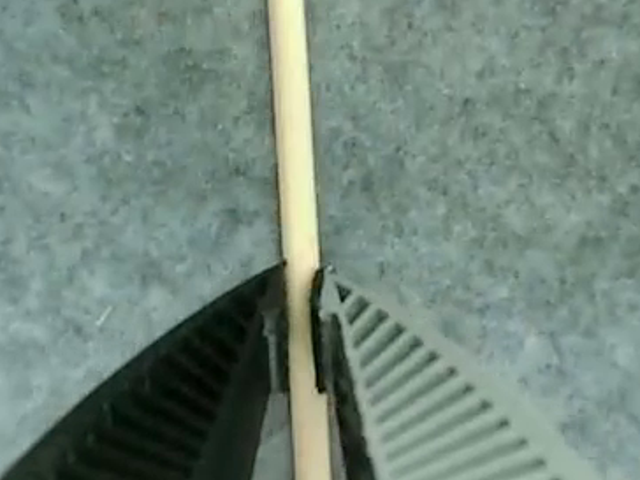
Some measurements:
straight-line distance the surface at <603, 217> to the single chopstick @ <276, 16> (cm): 6
the single chopstick @ <276, 16> z-depth (cm): 12
measured distance the surface at <225, 236> to the surface at <347, 206> (cm): 2
viewer distance to the surface at <347, 206> (cm): 12
the surface at <340, 255> depth (from camera) (cm): 12
range to the surface at <225, 236> (cm): 12
the surface at <491, 143> depth estimate (cm): 12
the surface at <176, 180> distance from viewpoint (cm): 12
